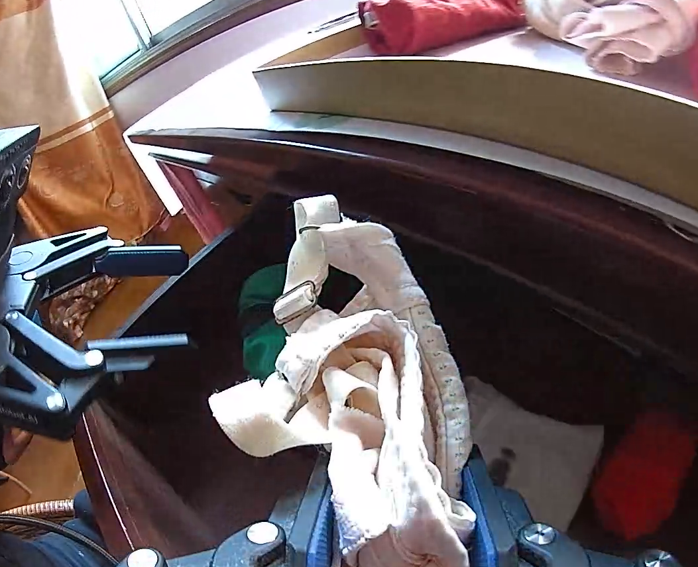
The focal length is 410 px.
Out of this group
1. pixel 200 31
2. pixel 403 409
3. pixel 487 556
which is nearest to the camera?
pixel 487 556

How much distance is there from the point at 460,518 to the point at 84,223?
219.0 cm

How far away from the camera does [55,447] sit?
50.57 inches

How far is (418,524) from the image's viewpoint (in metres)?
0.07

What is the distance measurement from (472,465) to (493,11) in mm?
317

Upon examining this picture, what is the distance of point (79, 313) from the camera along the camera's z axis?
5.856ft

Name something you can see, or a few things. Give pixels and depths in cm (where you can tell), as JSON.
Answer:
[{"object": "pale bra", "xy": [392, 424], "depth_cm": 8.9}, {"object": "drawer", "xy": [160, 318]}]

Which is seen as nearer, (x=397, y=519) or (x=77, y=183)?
(x=397, y=519)

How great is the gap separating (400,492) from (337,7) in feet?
4.65

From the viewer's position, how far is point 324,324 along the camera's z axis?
11.4 centimetres

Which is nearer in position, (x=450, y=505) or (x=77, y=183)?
(x=450, y=505)

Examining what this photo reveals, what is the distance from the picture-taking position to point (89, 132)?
1.53 m

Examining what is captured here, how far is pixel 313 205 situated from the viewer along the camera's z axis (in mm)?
130

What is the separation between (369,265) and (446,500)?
0.07 metres

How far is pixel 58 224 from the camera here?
1668mm

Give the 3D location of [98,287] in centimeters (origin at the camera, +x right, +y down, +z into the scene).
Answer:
(-130.6, -3.1, 185.3)

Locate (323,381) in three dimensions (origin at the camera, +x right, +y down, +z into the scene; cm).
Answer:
(-0.7, 2.6, 10.6)

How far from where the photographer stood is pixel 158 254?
17.3 centimetres
